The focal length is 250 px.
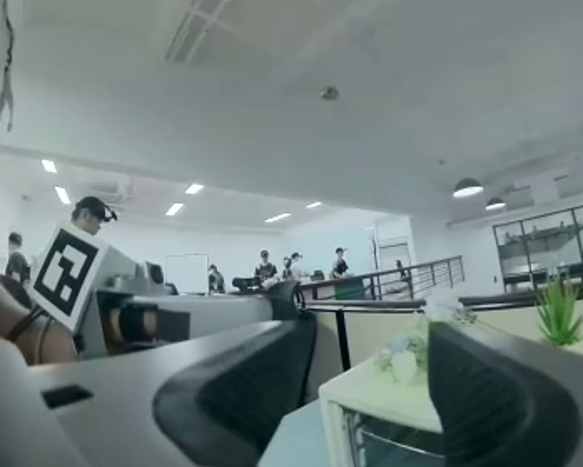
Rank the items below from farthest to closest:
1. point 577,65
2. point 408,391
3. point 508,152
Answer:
point 508,152 → point 577,65 → point 408,391

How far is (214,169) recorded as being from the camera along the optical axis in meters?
2.721

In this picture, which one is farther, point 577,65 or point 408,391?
point 577,65

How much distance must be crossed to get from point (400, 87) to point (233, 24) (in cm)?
221.0

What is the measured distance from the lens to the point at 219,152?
2.732 meters

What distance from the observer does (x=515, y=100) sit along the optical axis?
2462 mm

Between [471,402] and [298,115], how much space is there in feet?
11.444

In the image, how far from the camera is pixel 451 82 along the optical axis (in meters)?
2.522

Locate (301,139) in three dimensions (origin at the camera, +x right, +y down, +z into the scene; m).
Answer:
(0.101, -1.252, 3.219)

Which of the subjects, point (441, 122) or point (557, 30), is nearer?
point (557, 30)

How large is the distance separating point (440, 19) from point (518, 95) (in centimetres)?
194.9

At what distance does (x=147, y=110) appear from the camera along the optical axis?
90.66 inches

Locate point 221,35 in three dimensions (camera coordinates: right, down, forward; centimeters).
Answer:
(-84.6, -199.8, 219.4)

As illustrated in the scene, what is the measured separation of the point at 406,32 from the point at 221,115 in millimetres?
2288

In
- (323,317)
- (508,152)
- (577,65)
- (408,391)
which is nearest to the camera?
(408,391)

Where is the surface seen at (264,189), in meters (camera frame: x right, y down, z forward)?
(-0.329, -0.523, 3.032)

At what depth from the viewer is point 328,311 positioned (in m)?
1.186

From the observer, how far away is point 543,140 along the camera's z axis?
3057mm

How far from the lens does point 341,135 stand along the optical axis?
349.0 cm

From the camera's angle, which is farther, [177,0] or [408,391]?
[177,0]

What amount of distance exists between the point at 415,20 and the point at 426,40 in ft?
1.050

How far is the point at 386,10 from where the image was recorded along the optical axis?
5.924 feet

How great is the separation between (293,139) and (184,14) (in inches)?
73.90
